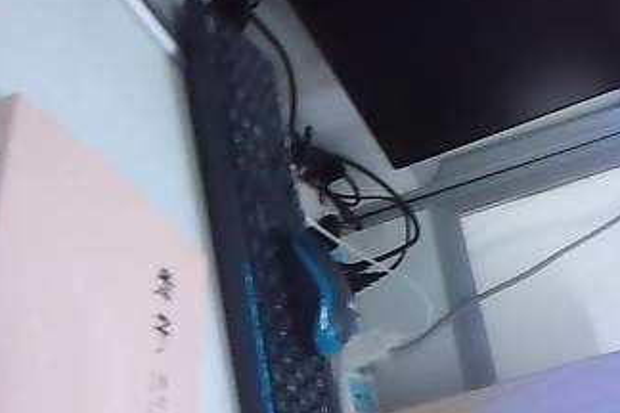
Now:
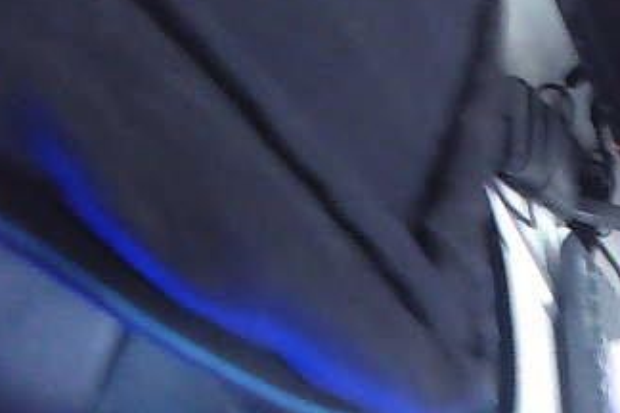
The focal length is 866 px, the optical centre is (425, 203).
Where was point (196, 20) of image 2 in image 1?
out of view
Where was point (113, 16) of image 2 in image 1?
out of view
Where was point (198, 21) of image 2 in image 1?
out of view
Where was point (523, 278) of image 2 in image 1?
[134, 22]
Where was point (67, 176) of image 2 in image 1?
out of view
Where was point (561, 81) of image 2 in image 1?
out of view
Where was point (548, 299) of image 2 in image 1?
[173, 50]
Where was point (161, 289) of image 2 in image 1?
out of view
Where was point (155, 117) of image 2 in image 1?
out of view
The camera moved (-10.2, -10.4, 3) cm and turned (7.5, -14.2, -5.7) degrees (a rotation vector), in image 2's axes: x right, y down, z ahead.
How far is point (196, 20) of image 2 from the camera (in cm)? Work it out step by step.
Match in image 1: out of view, so can't triangulate
Depth ≈ 14.4 cm
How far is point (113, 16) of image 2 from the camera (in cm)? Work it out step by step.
Match in image 1: out of view, so can't triangulate
Depth ≈ 13.0 cm
